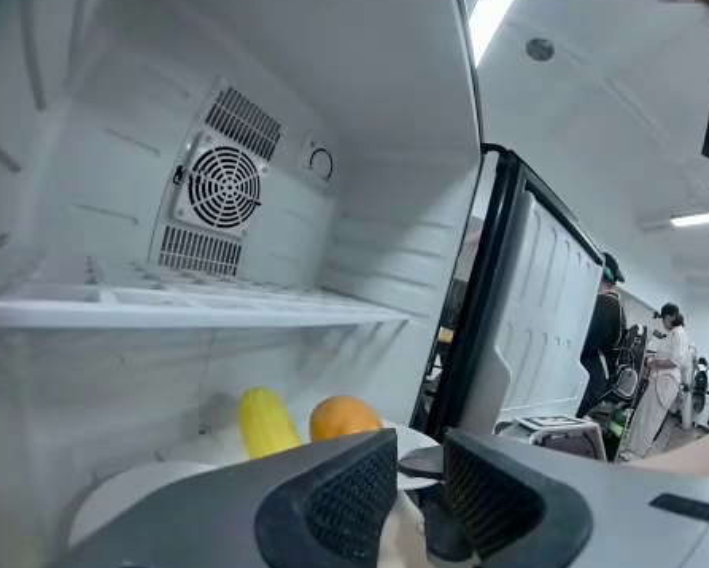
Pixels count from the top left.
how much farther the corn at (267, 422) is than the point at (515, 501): 162 millimeters
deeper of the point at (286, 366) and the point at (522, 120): the point at (522, 120)
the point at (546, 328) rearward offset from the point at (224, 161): 98 millimeters
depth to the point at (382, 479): 86 millimeters
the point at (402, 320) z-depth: 300 millimeters
